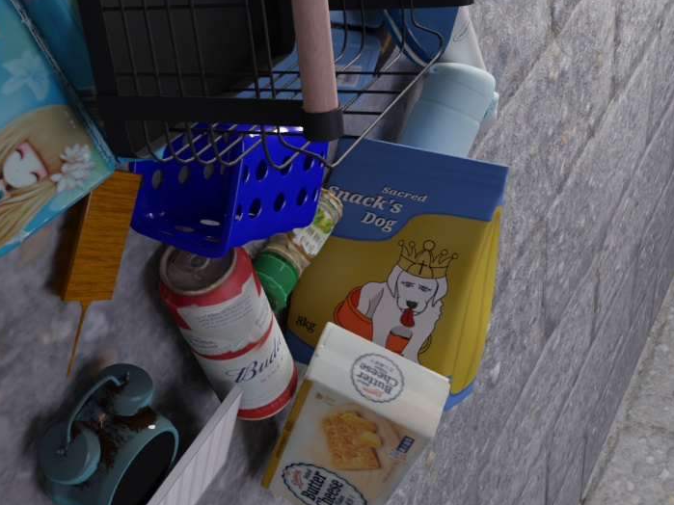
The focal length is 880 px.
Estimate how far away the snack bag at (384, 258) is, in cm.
76.8
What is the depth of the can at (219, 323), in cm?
65.3
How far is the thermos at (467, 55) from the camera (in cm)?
91.2
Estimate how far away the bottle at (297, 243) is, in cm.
72.8
